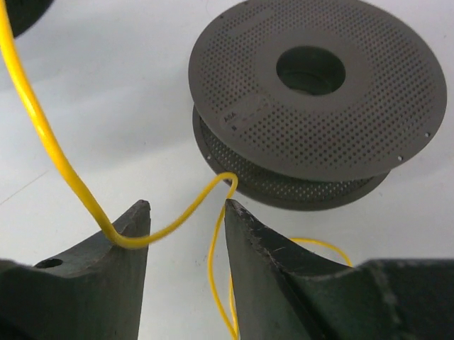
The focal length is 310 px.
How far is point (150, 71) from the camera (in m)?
0.343
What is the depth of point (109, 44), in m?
0.368
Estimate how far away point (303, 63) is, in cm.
27.1
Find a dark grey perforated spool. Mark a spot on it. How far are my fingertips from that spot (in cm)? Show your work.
Where the fingertips would meet: pixel (187, 206), depth ≈ 14.9 cm
Dark grey perforated spool: pixel (339, 95), depth ≈ 23.1 cm
Forward = object depth - fingertip depth = 23.1 - 14.9 = 8.2 cm
Right of the fingertips ≈ 11.6 cm
Down from the fingertips ≈ -7.5 cm
Total distance = √(forward² + right² + down²) = √(8.2² + 11.6² + (-7.5)²) = 16.1 cm
